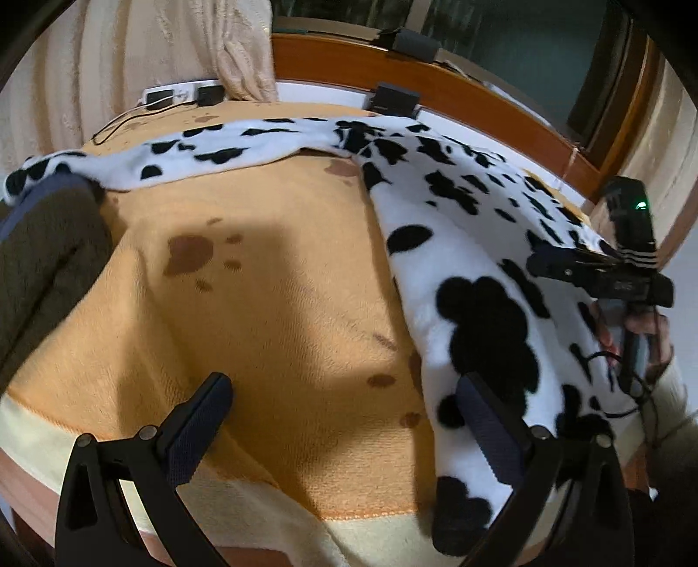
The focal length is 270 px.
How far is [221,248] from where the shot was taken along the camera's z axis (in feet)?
0.530

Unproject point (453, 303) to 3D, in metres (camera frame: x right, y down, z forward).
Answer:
(0.055, 0.003, 0.127)

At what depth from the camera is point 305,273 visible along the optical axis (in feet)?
0.538

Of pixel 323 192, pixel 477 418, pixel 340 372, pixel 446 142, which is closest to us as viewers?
pixel 477 418

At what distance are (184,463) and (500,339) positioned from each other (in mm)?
142

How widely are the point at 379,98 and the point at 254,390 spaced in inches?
21.67

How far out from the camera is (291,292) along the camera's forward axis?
0.153m

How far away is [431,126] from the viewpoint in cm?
48.7

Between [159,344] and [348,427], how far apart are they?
0.333ft

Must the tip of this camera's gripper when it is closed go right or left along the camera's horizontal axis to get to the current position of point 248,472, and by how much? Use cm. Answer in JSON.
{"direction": "left", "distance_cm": 3.8}

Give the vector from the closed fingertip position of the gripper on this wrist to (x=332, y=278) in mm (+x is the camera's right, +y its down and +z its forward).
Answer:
(-7, -47, 35)

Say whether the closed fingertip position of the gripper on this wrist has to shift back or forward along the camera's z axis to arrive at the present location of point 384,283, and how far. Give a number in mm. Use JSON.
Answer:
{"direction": "forward", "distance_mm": 43}

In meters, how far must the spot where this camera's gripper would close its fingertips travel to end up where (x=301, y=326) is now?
0.032

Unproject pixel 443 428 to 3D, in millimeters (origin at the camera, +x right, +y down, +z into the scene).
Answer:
(43, 57, 102)

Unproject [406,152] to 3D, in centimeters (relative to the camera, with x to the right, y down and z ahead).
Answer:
(7.9, -18.5, 30.1)

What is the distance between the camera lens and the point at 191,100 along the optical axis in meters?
0.364

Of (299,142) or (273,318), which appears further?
(299,142)

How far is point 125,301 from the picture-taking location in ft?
0.382

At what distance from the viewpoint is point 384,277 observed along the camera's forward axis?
177 millimetres

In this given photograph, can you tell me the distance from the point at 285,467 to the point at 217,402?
0.131 feet

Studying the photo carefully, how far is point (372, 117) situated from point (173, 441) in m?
0.489

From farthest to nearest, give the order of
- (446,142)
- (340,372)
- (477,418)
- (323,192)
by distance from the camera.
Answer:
(446,142) > (323,192) > (340,372) > (477,418)

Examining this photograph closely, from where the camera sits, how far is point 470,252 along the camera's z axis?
147 mm

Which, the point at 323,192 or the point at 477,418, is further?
the point at 323,192

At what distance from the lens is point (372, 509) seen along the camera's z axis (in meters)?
0.090

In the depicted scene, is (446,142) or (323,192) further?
(446,142)

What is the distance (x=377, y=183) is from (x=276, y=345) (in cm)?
16.8
